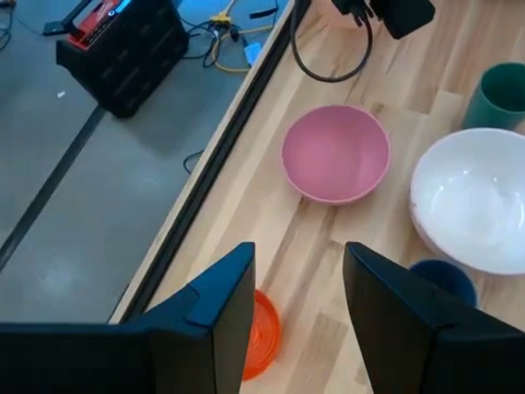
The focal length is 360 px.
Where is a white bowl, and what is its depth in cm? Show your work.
Location: (498, 206)
Endpoints: (473, 267), (521, 134)
Span in the image = √((521 - 473)² + (267 - 134)²) = 141 px
Actual span ≈ 17.3 cm
Distance from the camera = focal length × actual span / span in the image = 360 × 17.3 / 141 = 44.2 cm
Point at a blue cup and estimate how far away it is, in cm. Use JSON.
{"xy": [434, 271], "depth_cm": 40.3}
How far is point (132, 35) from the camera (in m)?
1.419
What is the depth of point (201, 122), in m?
1.604
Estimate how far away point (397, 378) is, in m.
0.071
